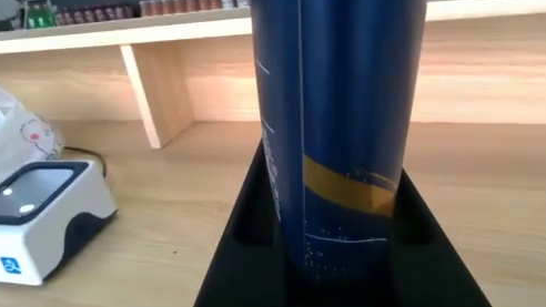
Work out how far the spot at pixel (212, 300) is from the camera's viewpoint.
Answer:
Estimated at 6.9 centimetres.
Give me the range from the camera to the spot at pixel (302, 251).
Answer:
Around 7.4 centimetres.
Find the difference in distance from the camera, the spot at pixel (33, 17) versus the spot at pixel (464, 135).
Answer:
175.6 centimetres farther.
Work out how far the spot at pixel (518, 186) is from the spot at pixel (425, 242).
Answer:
Around 36.5 centimetres, point to point.
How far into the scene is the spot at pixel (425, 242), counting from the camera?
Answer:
7.9 centimetres.
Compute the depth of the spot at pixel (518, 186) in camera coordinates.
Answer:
It's about 36.7 centimetres away.
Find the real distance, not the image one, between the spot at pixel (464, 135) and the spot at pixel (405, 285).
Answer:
Estimated: 46.0 centimetres.
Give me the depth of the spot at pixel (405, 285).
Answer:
It's about 6.9 centimetres away.
